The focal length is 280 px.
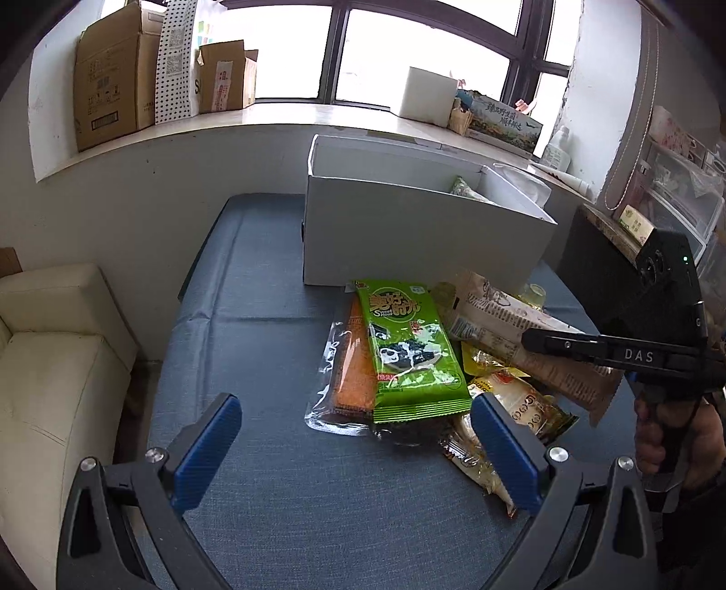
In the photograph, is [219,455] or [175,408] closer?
[219,455]

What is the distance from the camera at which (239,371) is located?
8.33 inches

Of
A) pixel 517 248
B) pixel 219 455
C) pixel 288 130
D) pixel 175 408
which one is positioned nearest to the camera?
pixel 219 455

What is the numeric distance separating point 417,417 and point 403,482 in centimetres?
4.9

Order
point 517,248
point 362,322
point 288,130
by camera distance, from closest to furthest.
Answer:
point 362,322 < point 517,248 < point 288,130

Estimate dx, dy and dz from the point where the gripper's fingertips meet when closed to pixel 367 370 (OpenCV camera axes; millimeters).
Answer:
(8, 9, 85)

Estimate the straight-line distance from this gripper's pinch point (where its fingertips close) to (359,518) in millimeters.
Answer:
102

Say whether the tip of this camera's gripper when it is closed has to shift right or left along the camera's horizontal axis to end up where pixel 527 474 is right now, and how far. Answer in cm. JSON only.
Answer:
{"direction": "right", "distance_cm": 5.0}

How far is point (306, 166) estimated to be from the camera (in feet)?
1.41

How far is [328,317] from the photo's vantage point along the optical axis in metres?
0.27

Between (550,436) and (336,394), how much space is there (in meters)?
0.17

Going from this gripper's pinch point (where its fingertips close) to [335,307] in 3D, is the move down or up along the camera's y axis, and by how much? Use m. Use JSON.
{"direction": "up", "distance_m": 0.042}

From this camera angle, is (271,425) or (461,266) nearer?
(271,425)

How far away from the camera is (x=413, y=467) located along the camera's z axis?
18.0 centimetres

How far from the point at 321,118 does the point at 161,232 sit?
0.40 metres

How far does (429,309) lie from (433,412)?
98 mm

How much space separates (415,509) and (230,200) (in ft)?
1.66

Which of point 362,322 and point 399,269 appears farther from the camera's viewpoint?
point 399,269

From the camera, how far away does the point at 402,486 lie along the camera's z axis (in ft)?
0.55

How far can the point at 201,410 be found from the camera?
181 mm

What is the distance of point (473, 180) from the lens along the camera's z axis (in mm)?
414

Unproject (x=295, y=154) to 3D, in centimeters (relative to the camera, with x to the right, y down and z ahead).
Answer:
(-10.7, -27.3, 41.0)

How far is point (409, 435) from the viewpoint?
0.20 metres

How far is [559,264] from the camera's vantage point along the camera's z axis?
0.70m

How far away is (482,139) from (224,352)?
2.932ft

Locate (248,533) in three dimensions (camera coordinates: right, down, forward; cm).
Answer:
(-7.0, 14.1, 12.8)

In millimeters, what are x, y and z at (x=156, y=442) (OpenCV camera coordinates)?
(-153, 97, 155)
